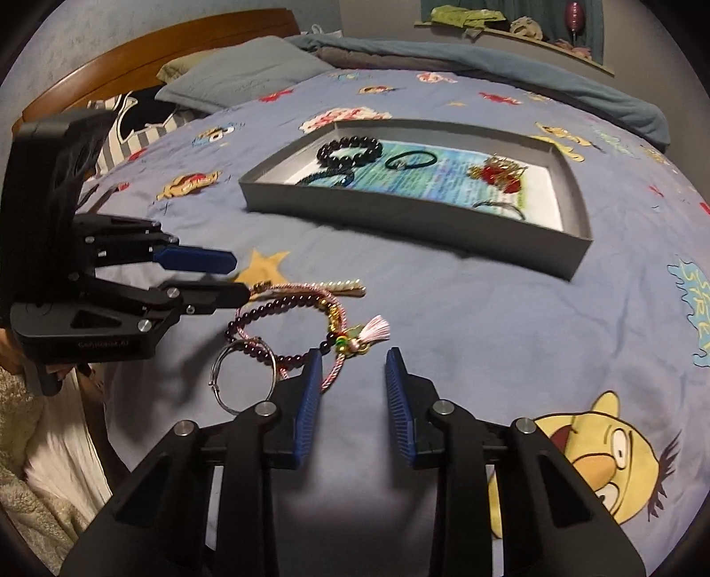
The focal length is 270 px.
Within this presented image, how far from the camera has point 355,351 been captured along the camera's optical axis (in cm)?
13.3

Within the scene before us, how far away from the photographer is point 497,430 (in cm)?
7.1

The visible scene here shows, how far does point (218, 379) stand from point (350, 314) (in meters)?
0.090

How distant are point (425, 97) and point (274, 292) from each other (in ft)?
1.987

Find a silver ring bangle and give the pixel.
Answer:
(242, 377)

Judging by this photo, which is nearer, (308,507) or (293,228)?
(308,507)

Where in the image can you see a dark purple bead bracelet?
[266, 311]

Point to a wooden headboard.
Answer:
(133, 58)

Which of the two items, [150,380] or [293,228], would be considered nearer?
[150,380]

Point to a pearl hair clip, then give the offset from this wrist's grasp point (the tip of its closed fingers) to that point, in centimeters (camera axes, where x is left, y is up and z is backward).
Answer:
(344,286), offset (0.5, 3.9, -3.1)

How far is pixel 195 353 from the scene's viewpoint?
0.519 ft

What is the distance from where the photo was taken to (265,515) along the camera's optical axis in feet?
0.144

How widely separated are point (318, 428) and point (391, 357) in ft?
0.163

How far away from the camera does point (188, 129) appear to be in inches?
22.62

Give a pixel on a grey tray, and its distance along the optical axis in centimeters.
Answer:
(400, 222), 18.1 centimeters

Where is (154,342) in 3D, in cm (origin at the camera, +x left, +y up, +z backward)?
(8.7, -2.3, -9.6)

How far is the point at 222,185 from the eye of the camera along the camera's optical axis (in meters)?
0.302

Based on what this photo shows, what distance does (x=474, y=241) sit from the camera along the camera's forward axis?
0.527ft

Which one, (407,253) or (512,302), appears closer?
(512,302)

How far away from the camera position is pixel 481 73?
0.738 metres

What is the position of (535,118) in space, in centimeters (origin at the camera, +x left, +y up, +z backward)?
(-40.7, 38.2, -40.9)

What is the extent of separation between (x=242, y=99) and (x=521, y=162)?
0.791m
